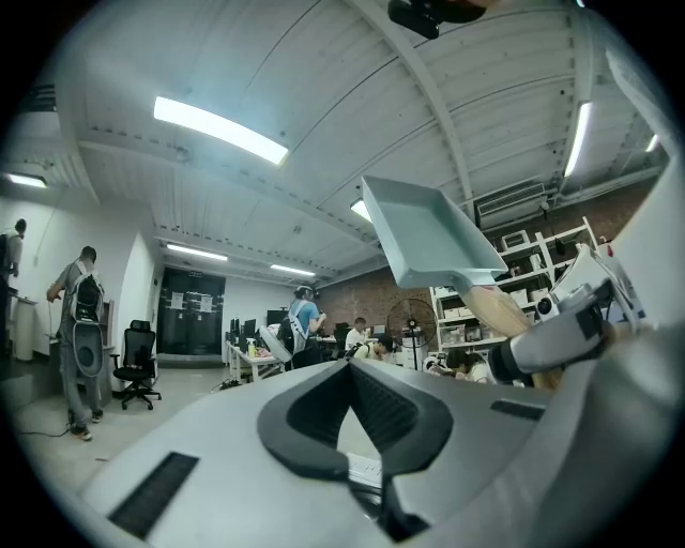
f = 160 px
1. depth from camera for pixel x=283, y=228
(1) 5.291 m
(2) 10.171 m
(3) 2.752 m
(3)
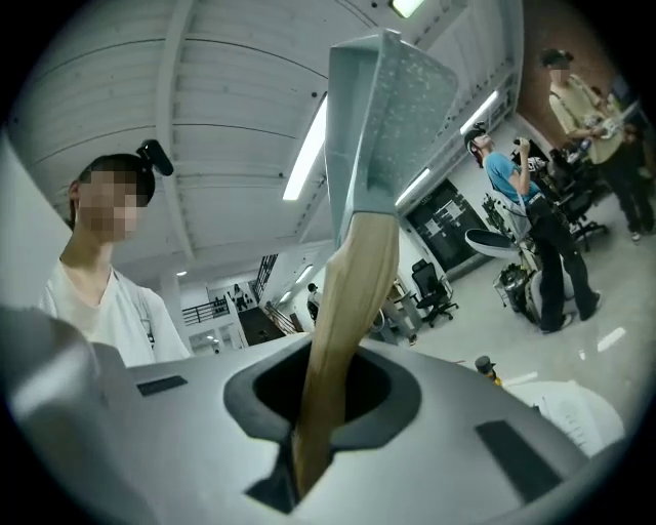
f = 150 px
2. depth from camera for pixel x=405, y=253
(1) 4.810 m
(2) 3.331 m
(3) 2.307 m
(2)
